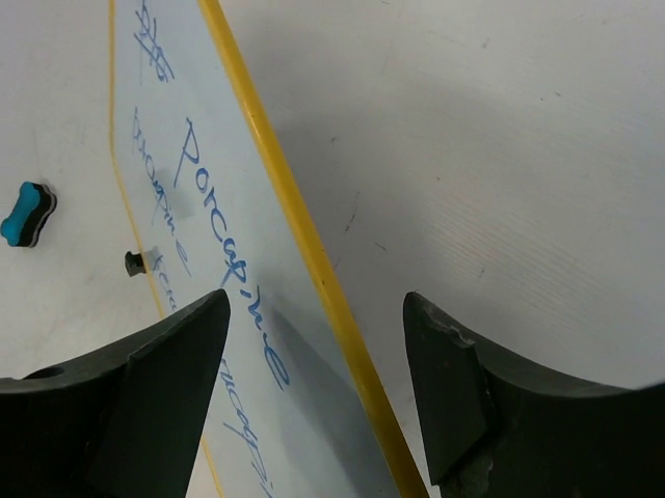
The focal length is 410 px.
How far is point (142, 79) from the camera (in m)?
0.237
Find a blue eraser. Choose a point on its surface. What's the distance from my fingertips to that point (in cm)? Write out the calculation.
Where the fingertips would meet: pixel (315, 300), depth ≈ 14.9 cm
Blue eraser: pixel (22, 227), depth ≈ 44.2 cm
Forward = object depth - fingertip depth = 44.2 - 14.9 = 29.3 cm
Right of the fingertips ≈ -33.5 cm
Down from the fingertips ≈ -4.7 cm
Total distance = √(forward² + right² + down²) = √(29.3² + (-33.5)² + (-4.7)²) = 44.8 cm
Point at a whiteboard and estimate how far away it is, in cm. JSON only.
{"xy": [181, 178], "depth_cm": 21.7}
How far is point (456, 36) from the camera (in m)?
0.299
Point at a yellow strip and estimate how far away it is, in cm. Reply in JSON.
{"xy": [409, 482], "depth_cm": 11.1}
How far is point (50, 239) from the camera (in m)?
0.454
